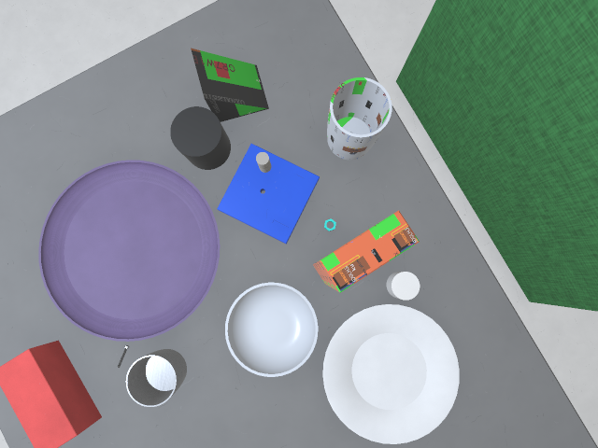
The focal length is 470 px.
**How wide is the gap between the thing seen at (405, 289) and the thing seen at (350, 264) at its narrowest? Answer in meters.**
approximately 0.032 m

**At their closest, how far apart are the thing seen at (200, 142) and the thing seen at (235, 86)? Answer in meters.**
approximately 0.005 m

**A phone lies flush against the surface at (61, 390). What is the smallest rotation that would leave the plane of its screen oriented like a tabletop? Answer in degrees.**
approximately 90 deg

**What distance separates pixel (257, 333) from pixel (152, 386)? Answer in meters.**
approximately 0.132 m

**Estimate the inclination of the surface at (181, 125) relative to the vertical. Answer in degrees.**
approximately 90 deg

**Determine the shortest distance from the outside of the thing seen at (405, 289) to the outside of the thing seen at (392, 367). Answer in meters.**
approximately 0.007 m

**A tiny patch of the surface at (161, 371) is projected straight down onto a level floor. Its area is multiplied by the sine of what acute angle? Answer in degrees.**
approximately 90 deg

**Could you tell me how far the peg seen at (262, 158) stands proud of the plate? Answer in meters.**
approximately 0.040 m

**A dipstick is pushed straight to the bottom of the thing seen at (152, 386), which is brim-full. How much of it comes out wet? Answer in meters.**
approximately 0.050 m

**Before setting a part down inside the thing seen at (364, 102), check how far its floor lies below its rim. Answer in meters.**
approximately 0.102 m

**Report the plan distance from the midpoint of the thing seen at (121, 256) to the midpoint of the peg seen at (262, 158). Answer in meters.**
approximately 0.182 m

